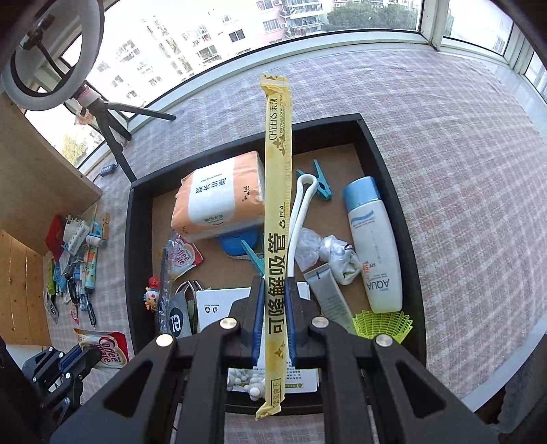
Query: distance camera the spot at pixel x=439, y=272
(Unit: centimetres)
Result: 19.2
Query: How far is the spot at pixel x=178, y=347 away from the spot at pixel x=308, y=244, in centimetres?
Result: 16.6
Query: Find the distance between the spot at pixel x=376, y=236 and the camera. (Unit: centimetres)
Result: 18.8
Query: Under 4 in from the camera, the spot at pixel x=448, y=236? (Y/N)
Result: N
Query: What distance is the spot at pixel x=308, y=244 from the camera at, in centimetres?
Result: 21.2
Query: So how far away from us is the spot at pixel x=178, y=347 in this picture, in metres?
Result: 0.066
